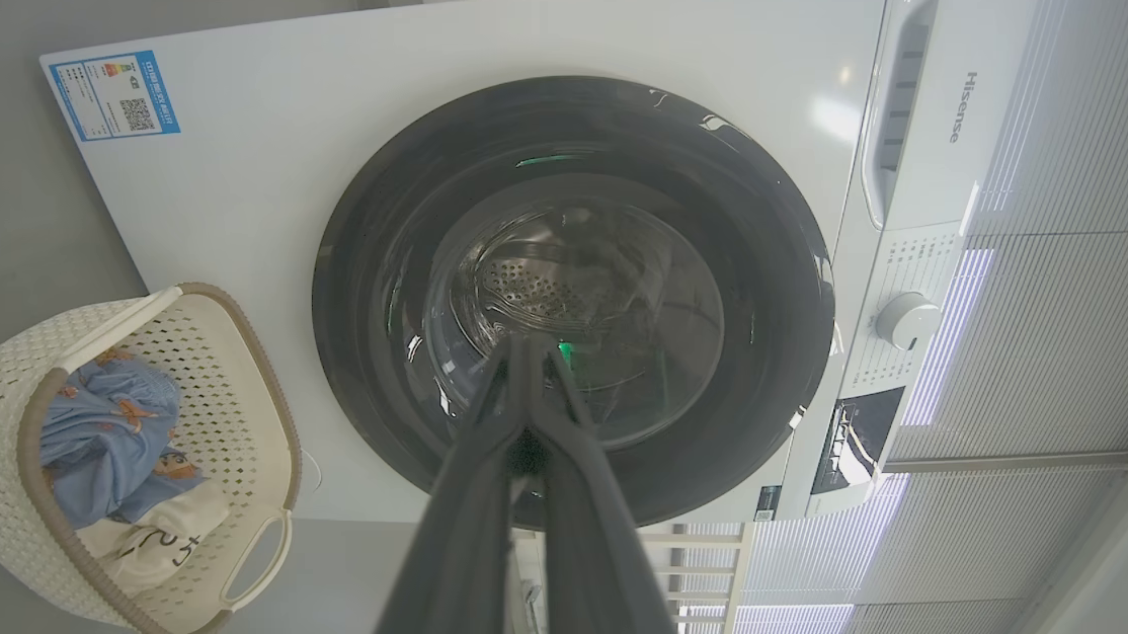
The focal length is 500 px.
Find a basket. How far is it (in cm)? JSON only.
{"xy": [181, 328], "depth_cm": 49.0}
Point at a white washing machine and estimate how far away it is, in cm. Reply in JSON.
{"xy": [654, 171], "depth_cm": 40.7}
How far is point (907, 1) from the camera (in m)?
0.350
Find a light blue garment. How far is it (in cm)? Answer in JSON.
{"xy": [114, 409], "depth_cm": 41.8}
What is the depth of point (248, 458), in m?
0.568
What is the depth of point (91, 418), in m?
0.392
